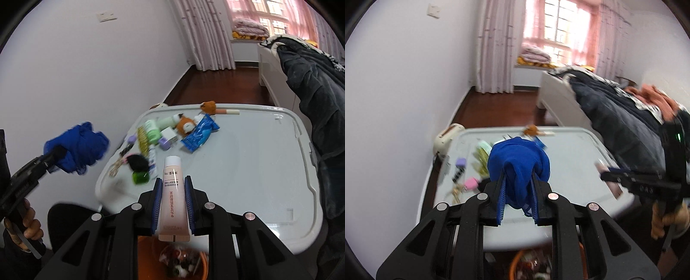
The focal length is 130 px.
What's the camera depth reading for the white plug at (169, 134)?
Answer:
389 millimeters
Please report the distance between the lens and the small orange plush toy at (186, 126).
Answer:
372 millimeters
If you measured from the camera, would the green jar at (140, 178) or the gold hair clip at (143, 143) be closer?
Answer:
the green jar
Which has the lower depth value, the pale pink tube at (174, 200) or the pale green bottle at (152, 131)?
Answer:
the pale pink tube
